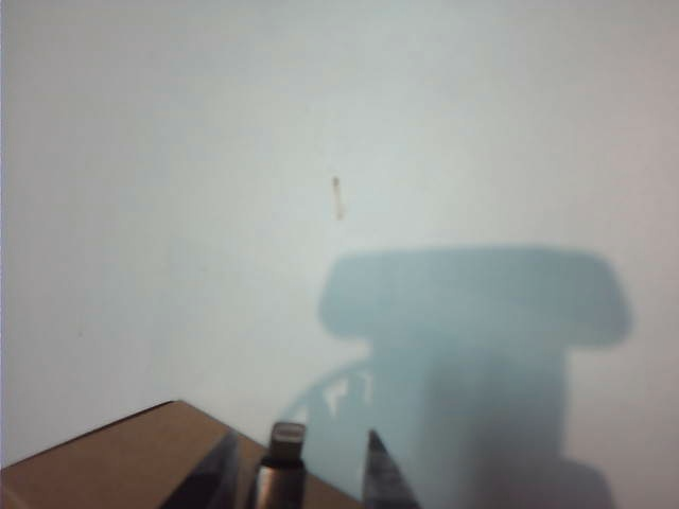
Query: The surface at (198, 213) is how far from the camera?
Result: 17.9 cm.
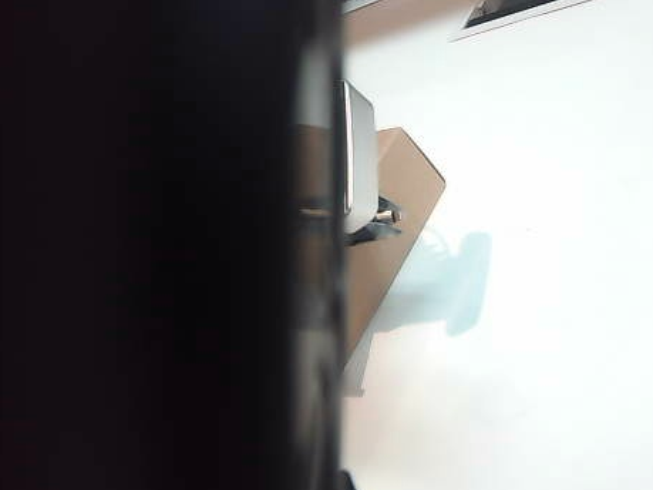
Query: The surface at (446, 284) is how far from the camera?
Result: 43.8 cm.
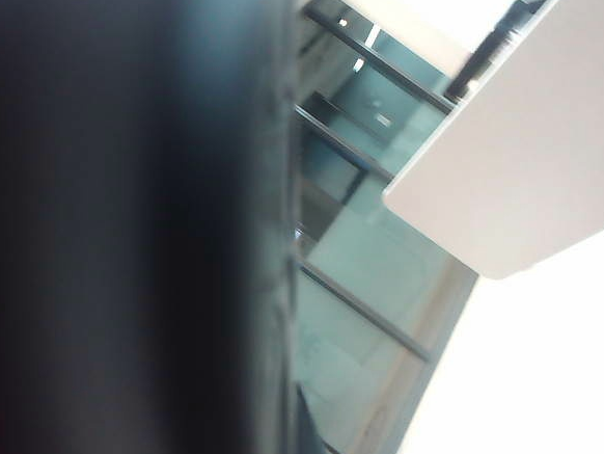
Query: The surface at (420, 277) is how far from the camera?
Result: 373.0 cm.
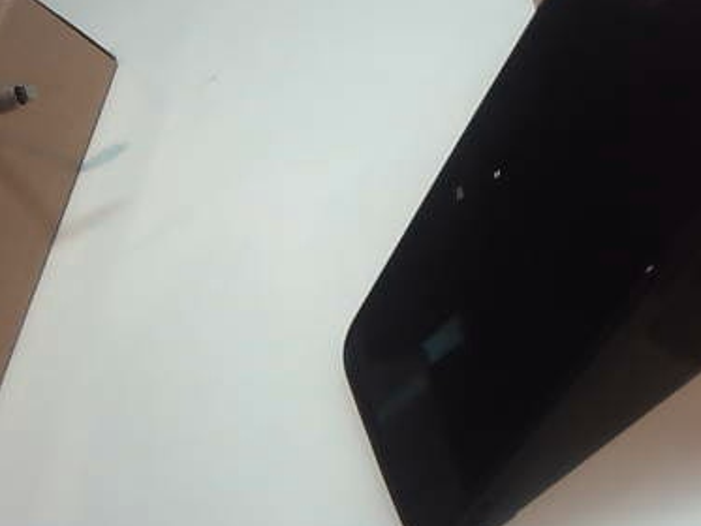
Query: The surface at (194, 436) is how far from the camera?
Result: 31.3 cm.
